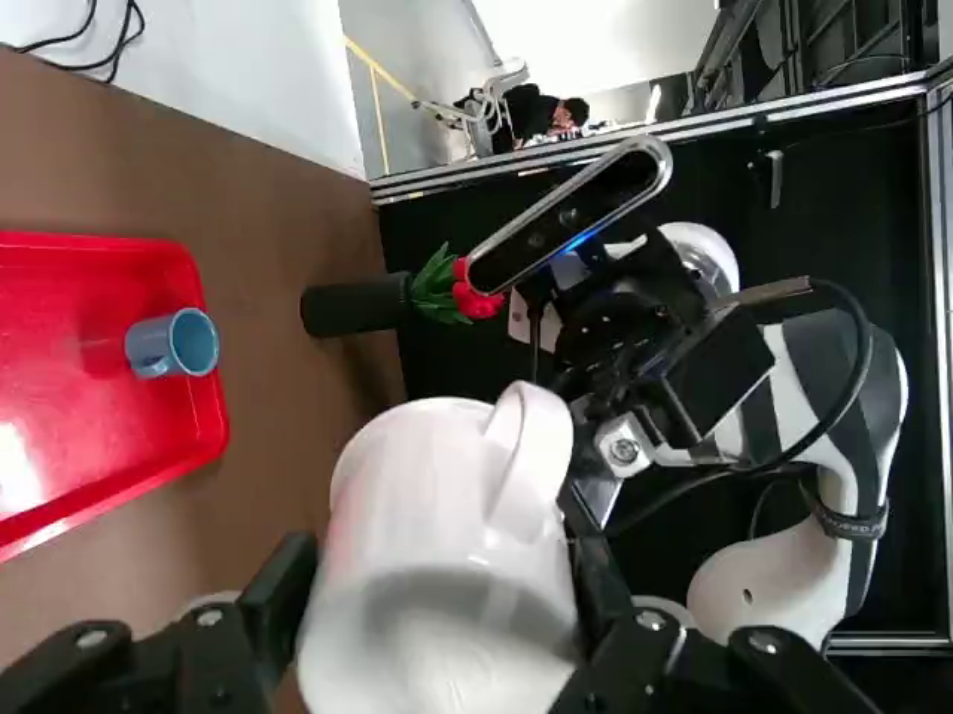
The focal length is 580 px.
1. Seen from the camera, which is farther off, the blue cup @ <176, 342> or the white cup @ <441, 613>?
the blue cup
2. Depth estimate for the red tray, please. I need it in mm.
577 mm
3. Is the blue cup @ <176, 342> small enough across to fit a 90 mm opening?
yes
